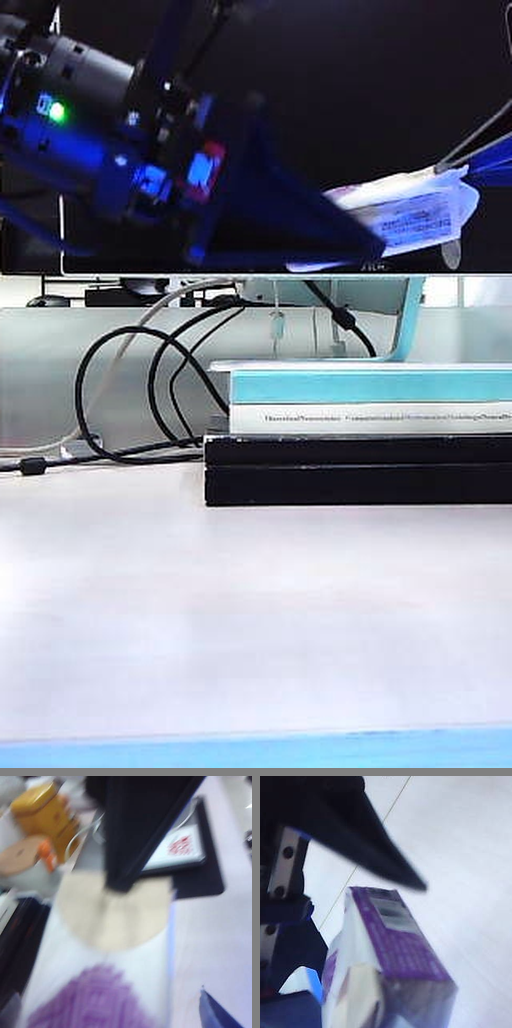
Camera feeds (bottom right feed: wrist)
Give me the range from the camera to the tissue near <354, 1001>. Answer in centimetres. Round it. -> The tissue near <354, 1001> lies at roughly 10 cm from the camera.
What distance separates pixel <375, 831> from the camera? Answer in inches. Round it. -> From the lens, pixel <375, 831> is about 7 in away.
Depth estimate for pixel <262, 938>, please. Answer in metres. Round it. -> Pixel <262, 938> has a depth from the camera of 0.19 m.
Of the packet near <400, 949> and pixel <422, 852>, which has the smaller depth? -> Comparing the packet near <400, 949> and pixel <422, 852>, the smaller distance from the camera belongs to the packet near <400, 949>.
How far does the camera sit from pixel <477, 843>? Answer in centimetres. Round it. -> Measured from the camera, pixel <477, 843> is 38 cm away.
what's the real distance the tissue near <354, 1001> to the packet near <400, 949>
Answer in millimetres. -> Between the tissue near <354, 1001> and the packet near <400, 949>, the distance is 21 mm.
